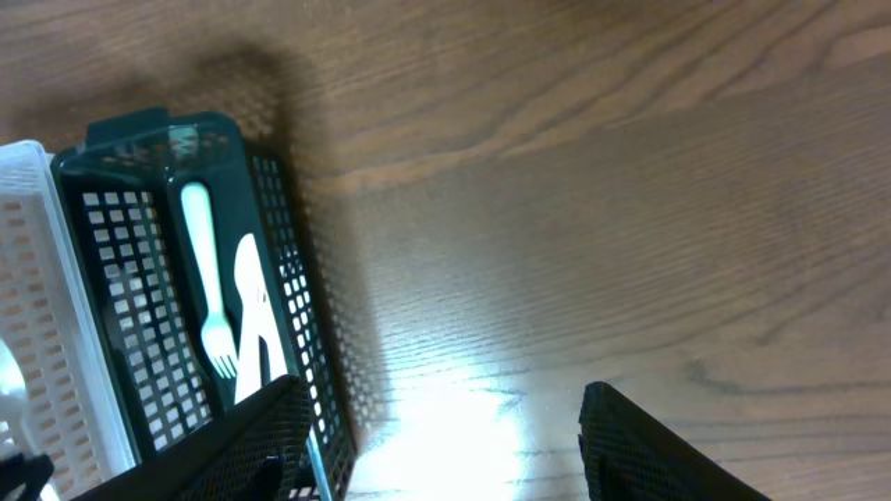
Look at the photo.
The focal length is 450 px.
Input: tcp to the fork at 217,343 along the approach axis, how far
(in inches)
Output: 8.6 in or so.
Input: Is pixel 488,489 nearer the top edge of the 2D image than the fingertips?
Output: No.
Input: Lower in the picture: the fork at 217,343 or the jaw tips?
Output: The jaw tips are lower in the picture.
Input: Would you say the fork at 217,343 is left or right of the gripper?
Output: Left, no doubt.
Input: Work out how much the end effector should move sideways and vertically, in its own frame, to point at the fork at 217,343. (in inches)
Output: Shift 7.0 in to the left and 5.6 in down.
